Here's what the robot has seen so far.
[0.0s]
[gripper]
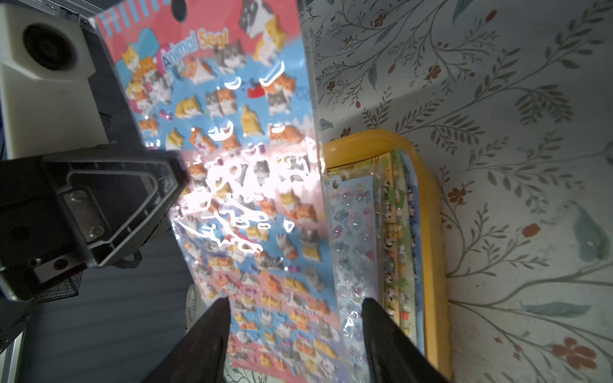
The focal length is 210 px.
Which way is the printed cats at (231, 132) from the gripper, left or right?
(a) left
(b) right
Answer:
a
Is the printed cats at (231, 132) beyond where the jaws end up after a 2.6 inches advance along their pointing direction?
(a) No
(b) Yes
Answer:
a
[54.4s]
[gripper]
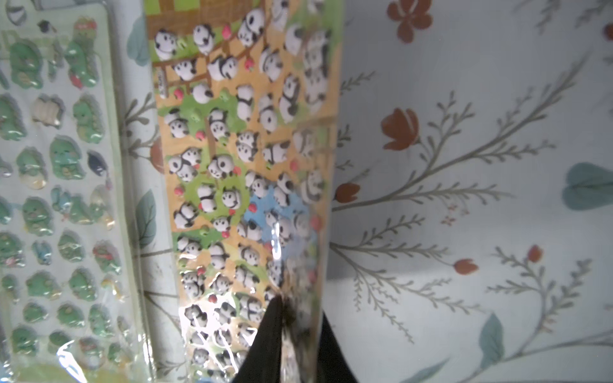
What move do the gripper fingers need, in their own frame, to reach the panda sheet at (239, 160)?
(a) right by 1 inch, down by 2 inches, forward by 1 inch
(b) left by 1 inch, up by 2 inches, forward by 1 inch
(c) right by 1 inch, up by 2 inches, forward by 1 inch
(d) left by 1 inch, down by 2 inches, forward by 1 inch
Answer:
b
